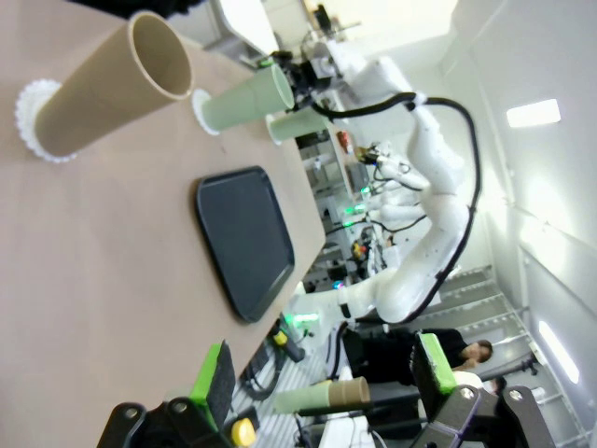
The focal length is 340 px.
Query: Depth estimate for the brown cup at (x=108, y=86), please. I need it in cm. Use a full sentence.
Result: The camera is separated from the brown cup at (x=108, y=86) by 22 centimetres.
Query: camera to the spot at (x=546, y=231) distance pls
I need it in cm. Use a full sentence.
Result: The spot at (x=546, y=231) is at a depth of 307 centimetres.
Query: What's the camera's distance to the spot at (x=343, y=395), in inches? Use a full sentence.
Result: In camera coordinates, the spot at (x=343, y=395) has a depth of 31 inches.
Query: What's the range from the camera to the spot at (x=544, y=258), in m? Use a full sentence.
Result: The spot at (x=544, y=258) appears at a camera distance of 3.23 metres.
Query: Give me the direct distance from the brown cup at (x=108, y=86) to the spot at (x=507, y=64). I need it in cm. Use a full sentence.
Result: Measured point to point, the brown cup at (x=108, y=86) and the spot at (x=507, y=64) are 376 centimetres apart.
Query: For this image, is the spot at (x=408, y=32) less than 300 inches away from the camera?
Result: yes
